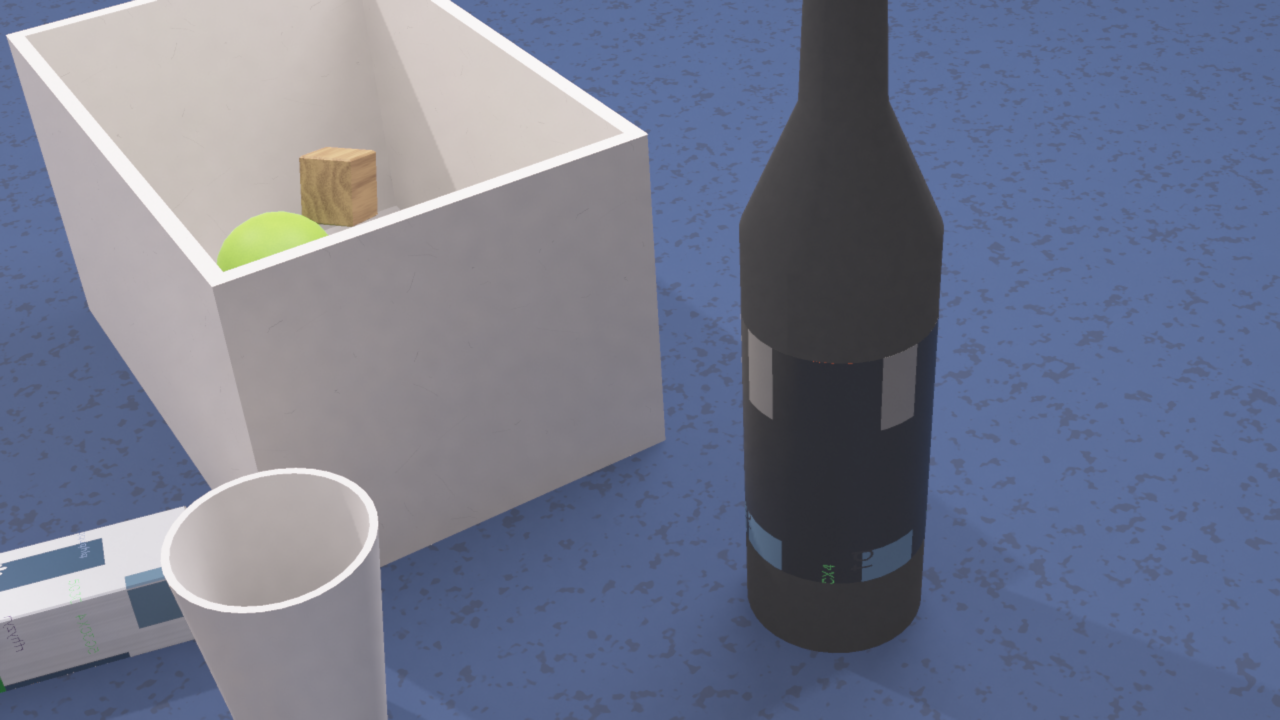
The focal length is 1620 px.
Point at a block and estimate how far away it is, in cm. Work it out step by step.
Pixel: (338, 186)
Opposite edges: (300, 188), (376, 185)
Span in the image = sqrt((376 - 300)^2 + (188 - 185)^2) = 76 px
Physical span ≈ 3.9 cm
Distance = focal length * physical span / span in the image = 1620 * 3.9 / 76 = 83.1 cm
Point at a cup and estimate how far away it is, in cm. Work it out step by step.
Pixel: (278, 562)
Opposite edges: (177, 601), (380, 591)
Span in the image = sqrt((380 - 177)^2 + (601 - 591)^2) = 203 px
Physical span ≈ 7.3 cm
Distance = focal length * physical span / span in the image = 1620 * 7.3 / 203 = 58.3 cm
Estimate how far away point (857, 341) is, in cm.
58.7
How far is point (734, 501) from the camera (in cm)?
76.3
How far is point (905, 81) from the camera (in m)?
1.11
